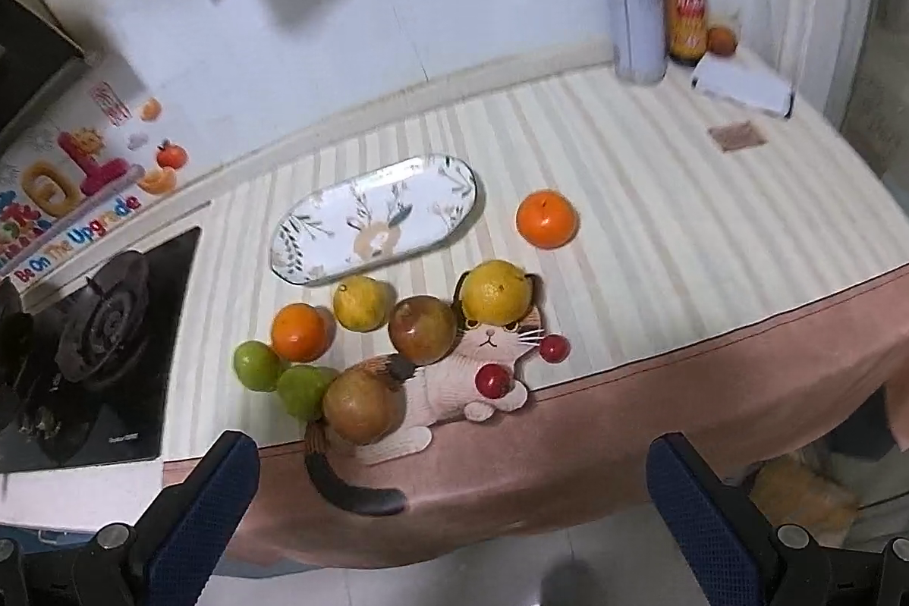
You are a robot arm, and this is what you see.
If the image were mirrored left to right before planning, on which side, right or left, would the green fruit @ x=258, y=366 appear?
Right

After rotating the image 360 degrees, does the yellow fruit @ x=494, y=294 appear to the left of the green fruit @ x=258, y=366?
No

